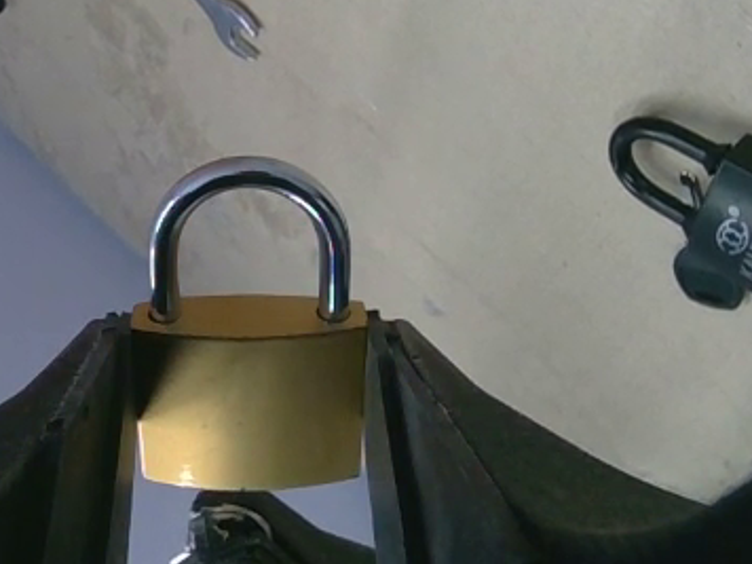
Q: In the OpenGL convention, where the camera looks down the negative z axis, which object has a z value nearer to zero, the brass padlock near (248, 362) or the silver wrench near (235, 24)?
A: The brass padlock.
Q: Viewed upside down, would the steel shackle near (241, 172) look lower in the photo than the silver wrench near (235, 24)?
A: No.
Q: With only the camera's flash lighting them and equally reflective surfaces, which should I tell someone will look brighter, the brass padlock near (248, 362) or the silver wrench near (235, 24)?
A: The brass padlock.
